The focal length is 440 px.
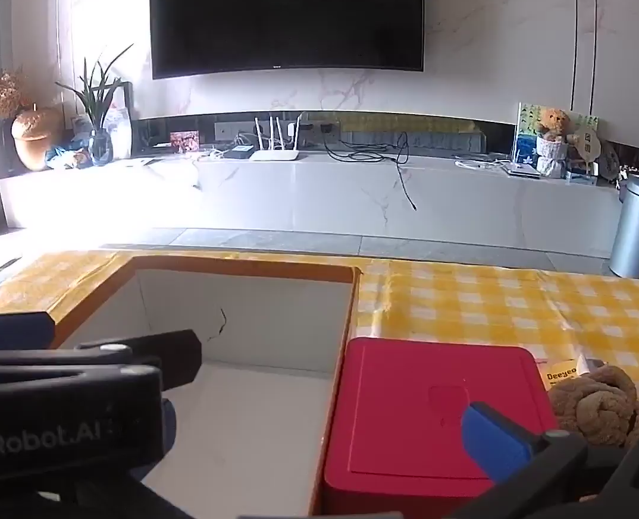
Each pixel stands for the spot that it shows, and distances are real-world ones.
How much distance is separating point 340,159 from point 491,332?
1.329 meters

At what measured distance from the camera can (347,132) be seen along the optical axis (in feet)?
6.140

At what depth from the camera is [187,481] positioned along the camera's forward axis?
0.289m

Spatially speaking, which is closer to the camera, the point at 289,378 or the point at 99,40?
the point at 289,378

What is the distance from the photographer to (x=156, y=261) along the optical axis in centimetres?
38.0

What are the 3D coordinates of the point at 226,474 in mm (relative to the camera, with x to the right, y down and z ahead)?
(-69, 157, 298)

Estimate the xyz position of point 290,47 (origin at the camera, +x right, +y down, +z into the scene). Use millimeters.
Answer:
(-114, -850, 1648)

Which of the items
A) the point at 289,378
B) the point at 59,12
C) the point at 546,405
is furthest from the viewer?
the point at 59,12

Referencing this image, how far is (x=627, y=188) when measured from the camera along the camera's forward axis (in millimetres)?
1385

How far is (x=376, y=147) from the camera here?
1.872 m

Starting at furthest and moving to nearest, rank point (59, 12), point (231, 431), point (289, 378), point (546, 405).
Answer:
point (59, 12)
point (289, 378)
point (231, 431)
point (546, 405)

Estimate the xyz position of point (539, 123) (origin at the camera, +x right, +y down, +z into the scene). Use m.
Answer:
(0.902, -0.576, 1.629)

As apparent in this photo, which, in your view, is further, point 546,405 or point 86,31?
point 86,31

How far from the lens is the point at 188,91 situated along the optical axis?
6.196 feet

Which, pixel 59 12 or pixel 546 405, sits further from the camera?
pixel 59 12

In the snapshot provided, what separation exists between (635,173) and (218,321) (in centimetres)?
193.1

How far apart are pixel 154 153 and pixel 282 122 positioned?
63.4 cm

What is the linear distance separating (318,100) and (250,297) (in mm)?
1613

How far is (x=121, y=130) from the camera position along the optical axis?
1956 millimetres

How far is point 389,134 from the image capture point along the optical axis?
184.7 cm

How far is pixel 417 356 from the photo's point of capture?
10.04 inches

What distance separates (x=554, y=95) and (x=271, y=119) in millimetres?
1221

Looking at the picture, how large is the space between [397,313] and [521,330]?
0.484 ft
